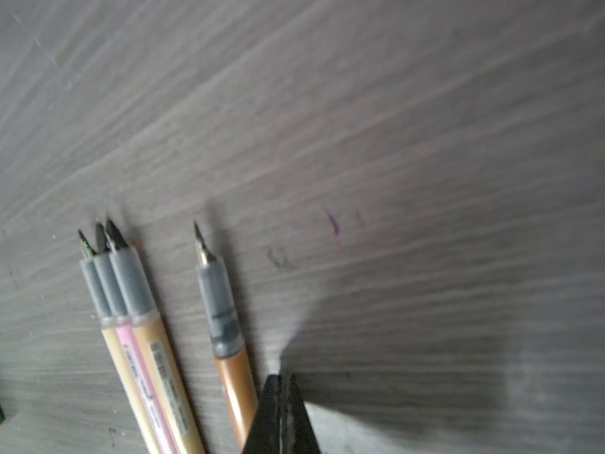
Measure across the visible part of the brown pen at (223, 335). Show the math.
True size ≈ 1.1 cm
Opposite edges: (210, 338), (241, 331)
Apparent size = √((241 − 210)² + (338 − 331)²) = 32 px
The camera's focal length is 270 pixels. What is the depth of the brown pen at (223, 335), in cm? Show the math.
Distance from the camera = focal length × true size ÷ apparent size = 270 × 1.1 ÷ 32 = 9.3 cm
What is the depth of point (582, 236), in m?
0.056
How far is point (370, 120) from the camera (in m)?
0.069
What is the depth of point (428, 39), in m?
0.060
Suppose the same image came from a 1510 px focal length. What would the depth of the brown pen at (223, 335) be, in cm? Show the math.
Distance from the camera = focal length × true size ÷ apparent size = 1510 × 1.1 ÷ 32 = 51.9 cm
